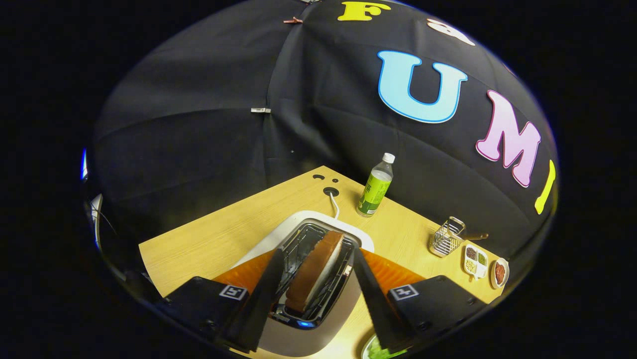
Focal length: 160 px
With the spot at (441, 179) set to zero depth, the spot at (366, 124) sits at 89 mm.
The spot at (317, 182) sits 621 mm from the camera.
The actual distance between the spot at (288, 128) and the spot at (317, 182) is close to 368 mm.
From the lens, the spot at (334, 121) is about 649 mm away.
